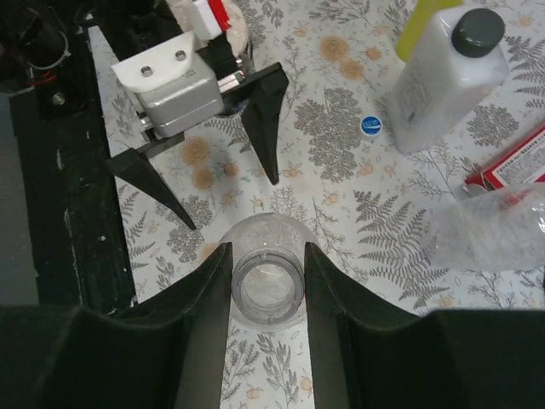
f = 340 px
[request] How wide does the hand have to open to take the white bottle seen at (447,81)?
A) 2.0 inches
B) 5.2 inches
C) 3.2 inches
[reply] C
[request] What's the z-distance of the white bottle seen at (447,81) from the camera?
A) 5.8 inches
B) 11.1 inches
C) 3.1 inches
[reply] B
